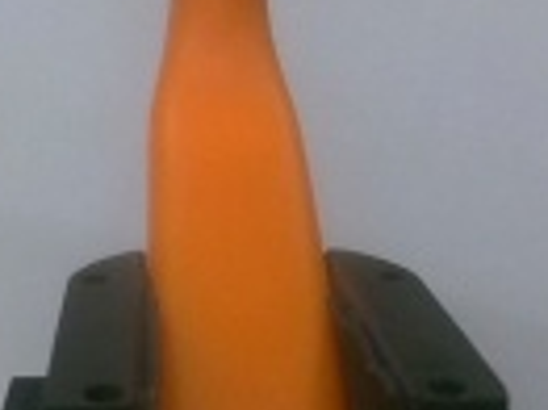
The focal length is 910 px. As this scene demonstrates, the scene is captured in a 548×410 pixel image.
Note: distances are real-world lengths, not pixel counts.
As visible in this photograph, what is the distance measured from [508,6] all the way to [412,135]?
2.90 inches

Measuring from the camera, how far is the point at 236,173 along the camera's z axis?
125 millimetres

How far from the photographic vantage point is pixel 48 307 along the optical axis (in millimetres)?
210

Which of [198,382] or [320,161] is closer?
[198,382]

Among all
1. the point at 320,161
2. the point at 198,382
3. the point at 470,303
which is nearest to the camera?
the point at 198,382

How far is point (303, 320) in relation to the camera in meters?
0.10

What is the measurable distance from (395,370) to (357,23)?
0.755 ft

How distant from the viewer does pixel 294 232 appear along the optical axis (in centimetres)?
11.4

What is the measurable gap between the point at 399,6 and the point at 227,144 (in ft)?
0.62

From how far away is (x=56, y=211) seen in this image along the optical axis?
0.23 m

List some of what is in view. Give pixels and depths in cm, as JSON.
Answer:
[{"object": "orange handle", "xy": [232, 320], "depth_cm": 9.7}]

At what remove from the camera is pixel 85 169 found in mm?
246

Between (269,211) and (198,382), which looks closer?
(198,382)

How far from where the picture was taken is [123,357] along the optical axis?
83 millimetres

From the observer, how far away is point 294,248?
11.1cm

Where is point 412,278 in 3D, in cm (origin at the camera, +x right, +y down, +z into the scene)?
(1.5, 0.9, 10.6)

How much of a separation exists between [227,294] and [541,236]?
0.15 meters

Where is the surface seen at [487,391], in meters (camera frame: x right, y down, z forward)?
(0.018, 0.016, 0.078)
